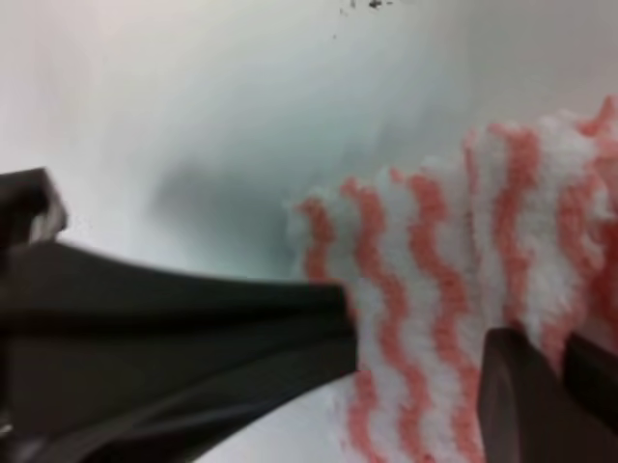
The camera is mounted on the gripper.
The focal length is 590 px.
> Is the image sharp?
No, the image is soft and blurry.
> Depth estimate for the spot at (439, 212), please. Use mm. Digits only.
138
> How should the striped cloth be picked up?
Pinch a raised fold and lift gently.
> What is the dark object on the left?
It looks like a black finger of the gripper.
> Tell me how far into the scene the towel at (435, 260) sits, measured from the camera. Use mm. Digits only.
138
